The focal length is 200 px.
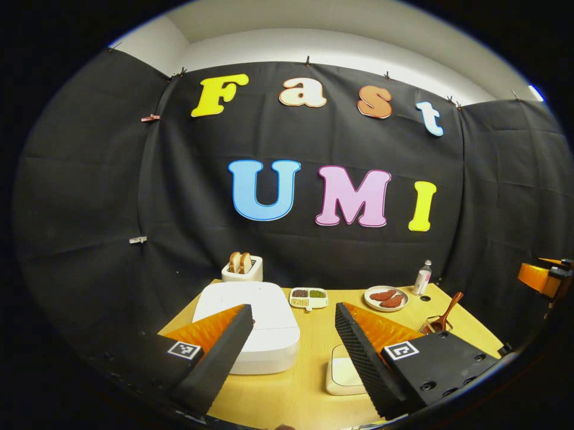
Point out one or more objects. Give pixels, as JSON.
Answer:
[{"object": "yellow wooden table", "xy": [314, 381]}, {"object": "closed white rice cooker", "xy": [259, 326]}]

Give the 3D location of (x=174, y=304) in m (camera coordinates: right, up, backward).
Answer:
(-0.675, -0.601, -0.883)

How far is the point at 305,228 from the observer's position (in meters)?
0.883

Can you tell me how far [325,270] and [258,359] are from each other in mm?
689

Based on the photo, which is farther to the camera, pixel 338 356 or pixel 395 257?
pixel 395 257

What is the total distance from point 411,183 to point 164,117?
1.403m

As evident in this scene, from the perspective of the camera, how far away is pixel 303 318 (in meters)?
0.596

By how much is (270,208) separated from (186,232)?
47.0 cm

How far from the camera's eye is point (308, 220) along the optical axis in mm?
876

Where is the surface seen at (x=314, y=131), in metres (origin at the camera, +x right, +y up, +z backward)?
(0.125, 0.445, -0.806)

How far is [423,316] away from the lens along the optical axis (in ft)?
1.664

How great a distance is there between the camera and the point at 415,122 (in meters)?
0.745

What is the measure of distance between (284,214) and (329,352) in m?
0.664

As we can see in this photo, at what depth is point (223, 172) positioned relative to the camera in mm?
863

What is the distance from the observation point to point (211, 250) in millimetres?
908

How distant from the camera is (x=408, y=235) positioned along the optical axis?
847 mm

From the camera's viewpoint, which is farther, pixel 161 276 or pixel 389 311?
pixel 161 276

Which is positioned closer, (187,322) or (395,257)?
(187,322)
